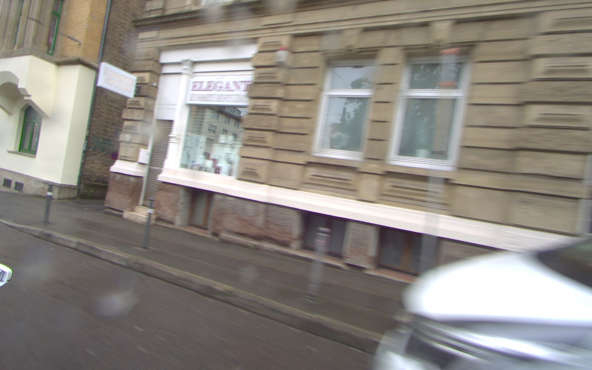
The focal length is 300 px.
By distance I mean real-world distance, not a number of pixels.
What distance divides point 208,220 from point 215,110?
11.5 feet

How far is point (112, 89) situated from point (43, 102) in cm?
495

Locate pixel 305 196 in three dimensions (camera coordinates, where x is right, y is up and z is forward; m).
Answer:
(0.17, -0.06, 6.33)

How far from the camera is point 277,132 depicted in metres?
6.67

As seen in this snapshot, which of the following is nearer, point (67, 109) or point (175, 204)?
point (175, 204)

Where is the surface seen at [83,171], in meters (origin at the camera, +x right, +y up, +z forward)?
(-7.77, 0.74, 11.04)

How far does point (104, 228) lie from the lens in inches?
277

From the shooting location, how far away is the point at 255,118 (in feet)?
22.5

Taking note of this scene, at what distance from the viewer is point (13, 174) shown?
1181cm

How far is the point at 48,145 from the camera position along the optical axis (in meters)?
11.0

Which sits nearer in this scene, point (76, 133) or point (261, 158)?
point (261, 158)

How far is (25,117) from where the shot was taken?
12.5m

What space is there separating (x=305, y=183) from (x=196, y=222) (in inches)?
136

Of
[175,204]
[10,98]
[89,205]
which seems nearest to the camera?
[175,204]

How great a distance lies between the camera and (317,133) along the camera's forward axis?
6.62 m

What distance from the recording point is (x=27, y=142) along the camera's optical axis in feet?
40.7

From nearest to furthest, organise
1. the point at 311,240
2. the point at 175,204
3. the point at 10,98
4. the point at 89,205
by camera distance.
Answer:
the point at 311,240 → the point at 175,204 → the point at 89,205 → the point at 10,98

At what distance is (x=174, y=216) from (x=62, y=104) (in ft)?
22.6

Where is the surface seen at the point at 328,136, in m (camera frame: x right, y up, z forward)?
(0.69, 1.21, 6.70)

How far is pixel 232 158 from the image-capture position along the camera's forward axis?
26.1 feet

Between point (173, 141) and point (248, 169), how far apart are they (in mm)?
2791

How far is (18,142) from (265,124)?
12159 mm

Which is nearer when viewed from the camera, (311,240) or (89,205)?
(311,240)
